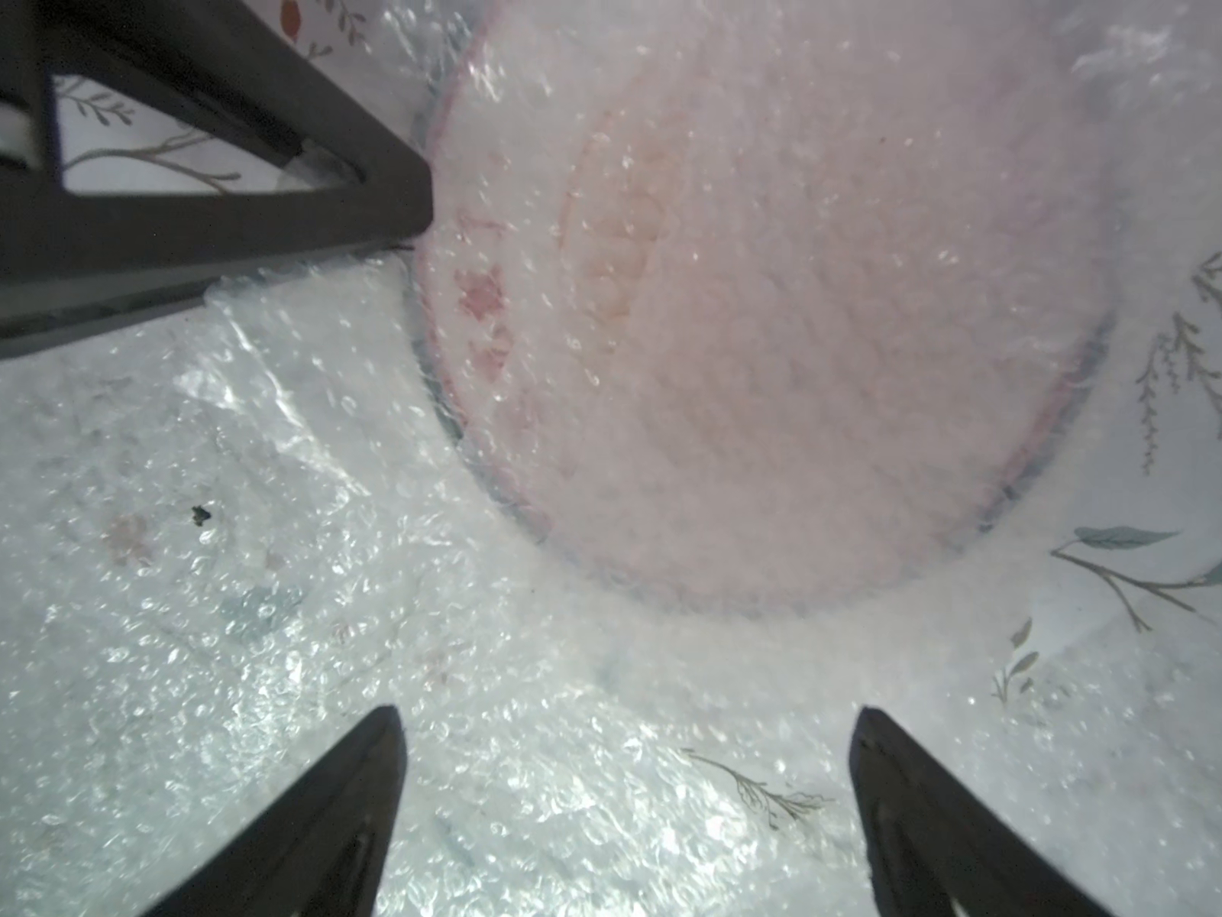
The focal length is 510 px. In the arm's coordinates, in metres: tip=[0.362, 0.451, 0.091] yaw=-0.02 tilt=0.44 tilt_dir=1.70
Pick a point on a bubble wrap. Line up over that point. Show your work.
Bubble wrap: pixel (137, 657)
Where the gripper would land: (645, 617)
Gap right in the picture ≈ -0.171 m
Gap up in the picture ≈ -0.017 m
Picture right, in the arm's axes = (cos(yaw), sin(yaw)) = (cos(-0.02), sin(-0.02)) = (1.000, -0.020)
Picture up, in the arm's axes = (-sin(yaw), cos(yaw)) = (0.020, 1.000)
Move = gap right × picture right + gap up × picture up = -0.171 × (1.000, -0.020) + (-0.017) × (0.020, 1.000) = (-0.171, -0.014) m
Goal = tip + move = (0.362, 0.451) + (-0.171, -0.014) = (0.191, 0.437) m
Length of the move = √((-0.171)² + (-0.014)²) = 0.172 m
Lined up to begin with (within 0.02 m)? 0.172 ≥ 0.02, so no
